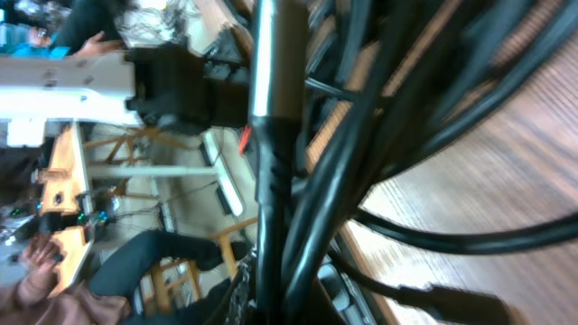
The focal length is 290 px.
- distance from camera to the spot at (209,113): 0.327 m
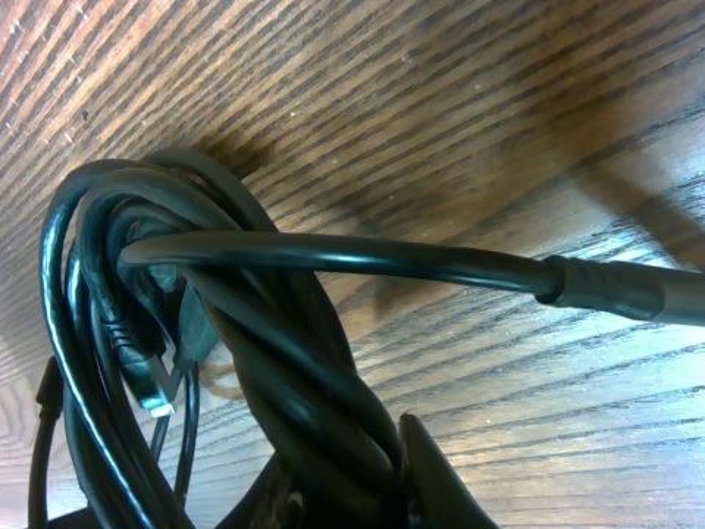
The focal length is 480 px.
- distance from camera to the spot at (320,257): 0.069 m
